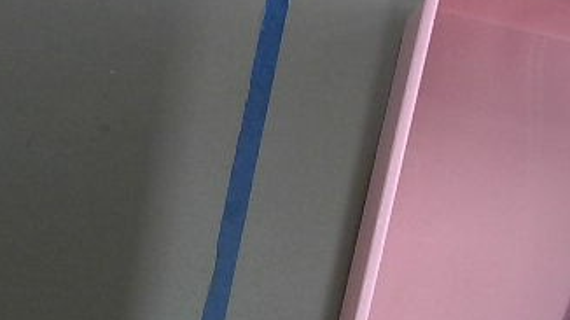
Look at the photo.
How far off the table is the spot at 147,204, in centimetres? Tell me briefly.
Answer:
The spot at 147,204 is 0.0cm above the table.
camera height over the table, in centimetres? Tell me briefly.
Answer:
The camera is 35.0cm above the table.
